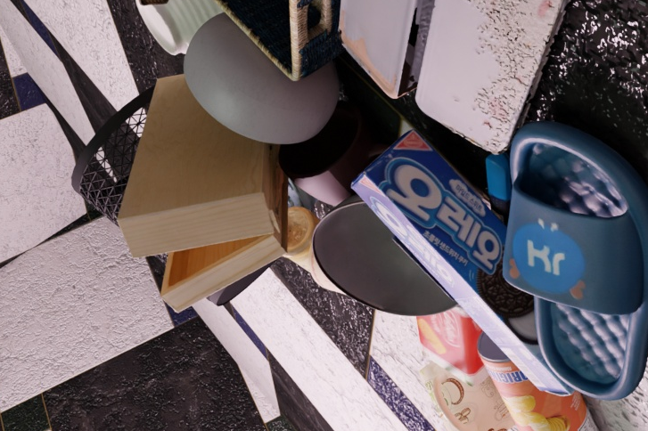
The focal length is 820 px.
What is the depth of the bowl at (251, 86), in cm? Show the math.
Edge pixels: (186, 51), (330, 118)
True size ~ 13.5 cm
Size in the image = sqrt((330 - 186)**2 + (118 - 51)**2) = 159 px
Depth = focal length * true size / size in the image = 820 * 13.5 / 159 = 69.6 cm
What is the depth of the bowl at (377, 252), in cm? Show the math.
Edge pixels: (334, 207), (432, 314)
True size ~ 13.0 cm
Size in the image = sqrt((432 - 334)**2 + (314 - 207)**2) = 145 px
Depth = focal length * true size / size in the image = 820 * 13.0 / 145 = 73.5 cm
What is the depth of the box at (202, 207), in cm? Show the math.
Edge pixels: (182, 75), (182, 310)
True size ~ 22.7 cm
Size in the image = 310 - 75 = 235 px
Depth = focal length * true size / size in the image = 820 * 22.7 / 235 = 79.2 cm
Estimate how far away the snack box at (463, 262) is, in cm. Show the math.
Edge pixels: (365, 169), (572, 390)
True size ~ 23.2 cm
Size in the image = sqrt((572 - 365)**2 + (390 - 169)**2) = 303 px
Depth = focal length * true size / size in the image = 820 * 23.2 / 303 = 62.8 cm
